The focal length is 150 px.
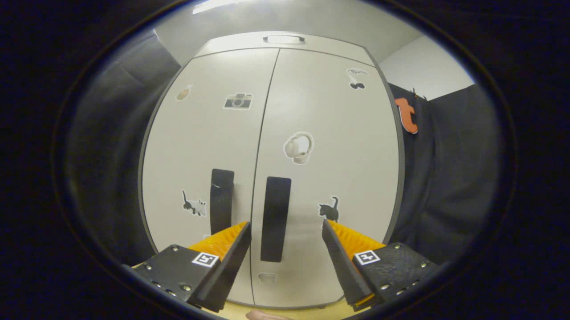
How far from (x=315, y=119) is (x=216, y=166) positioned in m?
0.18

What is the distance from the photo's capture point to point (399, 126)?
222mm

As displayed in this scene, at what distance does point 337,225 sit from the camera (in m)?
0.13

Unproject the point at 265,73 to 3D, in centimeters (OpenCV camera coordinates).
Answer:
(-4.0, -20.3, 22.8)

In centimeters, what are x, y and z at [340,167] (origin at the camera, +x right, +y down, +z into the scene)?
(8.6, 0.8, 21.2)

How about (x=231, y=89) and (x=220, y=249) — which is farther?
(x=231, y=89)

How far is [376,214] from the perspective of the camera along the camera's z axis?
0.675 ft

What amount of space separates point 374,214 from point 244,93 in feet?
1.12

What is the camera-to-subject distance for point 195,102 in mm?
215

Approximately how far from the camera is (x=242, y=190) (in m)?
0.20

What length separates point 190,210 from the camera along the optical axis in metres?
0.19

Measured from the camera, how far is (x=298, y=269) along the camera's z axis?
0.628 feet

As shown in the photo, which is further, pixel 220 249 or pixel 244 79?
pixel 244 79

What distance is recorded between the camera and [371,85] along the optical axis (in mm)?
234

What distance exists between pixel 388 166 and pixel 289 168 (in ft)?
0.61

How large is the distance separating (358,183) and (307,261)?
0.18 meters

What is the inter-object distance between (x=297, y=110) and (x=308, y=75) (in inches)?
4.09

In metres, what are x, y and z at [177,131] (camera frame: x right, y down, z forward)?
(-0.207, -0.070, 0.210)

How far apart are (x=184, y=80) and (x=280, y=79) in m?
0.24

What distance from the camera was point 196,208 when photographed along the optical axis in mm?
194

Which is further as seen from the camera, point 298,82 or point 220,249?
point 298,82
